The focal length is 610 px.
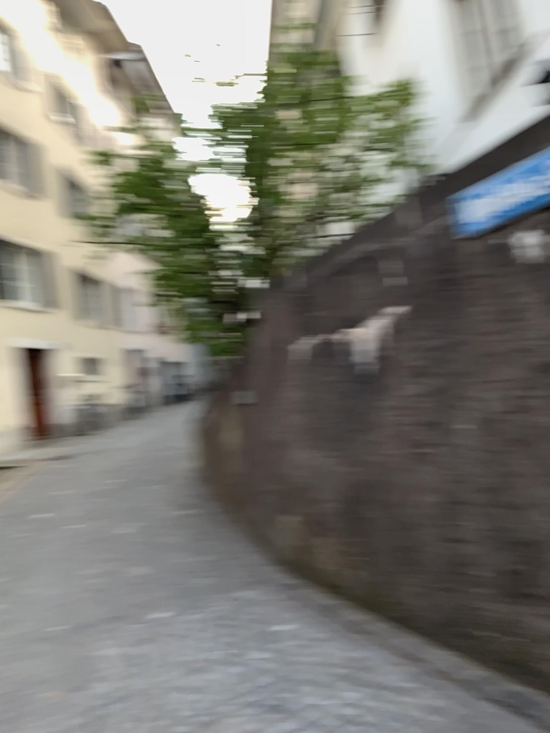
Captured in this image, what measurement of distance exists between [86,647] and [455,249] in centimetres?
305

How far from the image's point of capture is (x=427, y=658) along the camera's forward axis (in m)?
2.88

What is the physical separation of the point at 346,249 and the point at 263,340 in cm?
116

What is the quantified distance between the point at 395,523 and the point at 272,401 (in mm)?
1483

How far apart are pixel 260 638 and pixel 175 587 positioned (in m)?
1.17

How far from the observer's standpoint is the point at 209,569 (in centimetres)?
462

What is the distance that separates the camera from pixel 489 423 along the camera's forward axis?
8.79 ft

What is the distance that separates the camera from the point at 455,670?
2.74m

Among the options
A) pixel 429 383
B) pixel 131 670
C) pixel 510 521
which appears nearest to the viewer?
pixel 510 521

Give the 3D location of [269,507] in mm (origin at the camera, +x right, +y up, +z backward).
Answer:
(-51, -1059, -4570)

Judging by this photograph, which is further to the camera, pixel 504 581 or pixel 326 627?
pixel 326 627

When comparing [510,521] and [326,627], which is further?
[326,627]

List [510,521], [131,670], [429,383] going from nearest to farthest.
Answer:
[510,521], [429,383], [131,670]

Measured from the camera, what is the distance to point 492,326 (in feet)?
8.72

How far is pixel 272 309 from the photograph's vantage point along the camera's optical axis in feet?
14.5

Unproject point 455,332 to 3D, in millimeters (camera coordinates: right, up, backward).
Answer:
(836, 150, -2867)

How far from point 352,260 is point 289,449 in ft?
4.61

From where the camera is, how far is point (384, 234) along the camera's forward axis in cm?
332

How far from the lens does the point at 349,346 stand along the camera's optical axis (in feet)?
11.9

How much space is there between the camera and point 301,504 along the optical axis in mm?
4105

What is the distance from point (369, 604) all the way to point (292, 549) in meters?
0.90

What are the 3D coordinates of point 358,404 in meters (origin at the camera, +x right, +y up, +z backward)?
(0.47, -0.23, -3.55)
